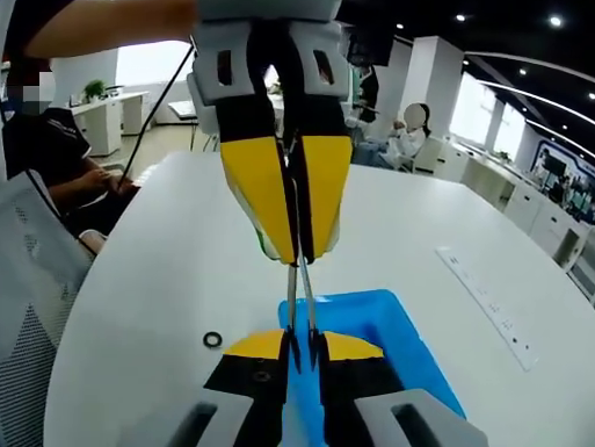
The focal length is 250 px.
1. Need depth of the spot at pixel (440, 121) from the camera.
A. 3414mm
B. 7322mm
A.
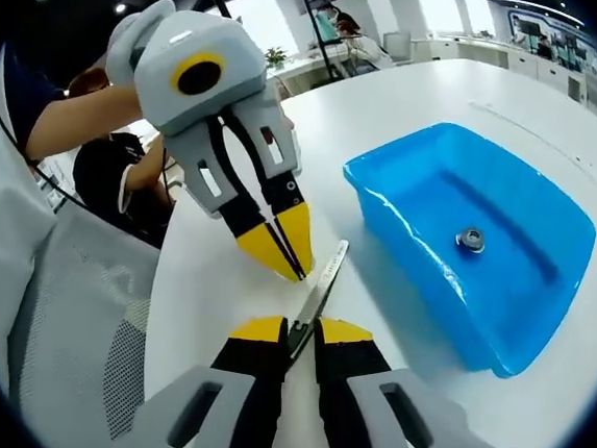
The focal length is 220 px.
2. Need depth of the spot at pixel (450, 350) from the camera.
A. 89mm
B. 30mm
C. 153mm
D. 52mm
A.
